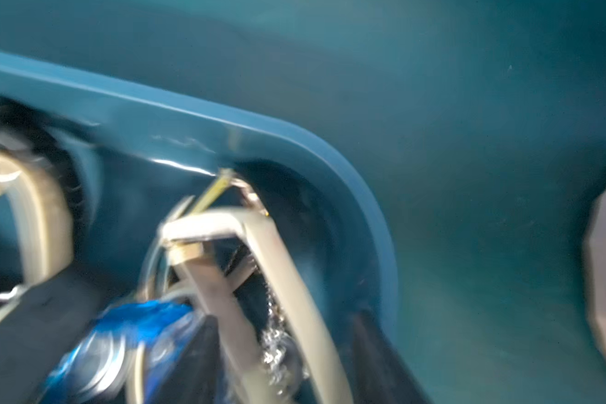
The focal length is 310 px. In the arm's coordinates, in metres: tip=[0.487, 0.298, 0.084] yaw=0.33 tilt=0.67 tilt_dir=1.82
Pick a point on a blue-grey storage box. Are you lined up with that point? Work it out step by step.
Blue-grey storage box: pixel (172, 99)
Spot straight below the gripper: (271, 296)
Gap right in the image ≈ -0.036 m
Gap up in the image ≈ 0.070 m
Image right, in the arm's axes = (cos(yaw), sin(yaw)) = (cos(0.33), sin(0.33)) = (0.946, 0.324)
Image up, in the arm's axes = (-sin(yaw), cos(yaw)) = (-0.324, 0.946)
Move = gap right × image right + gap up × image up = -0.036 × (0.946, 0.324) + 0.070 × (-0.324, 0.946) = (-0.057, 0.055) m
Target = tip + move = (0.487, 0.298) + (-0.057, 0.055) = (0.430, 0.353) m
Distance to move = √((-0.057)² + 0.055²) = 0.079 m
Lined up (within 0.02 m)? 0.079 ≥ 0.02, so no
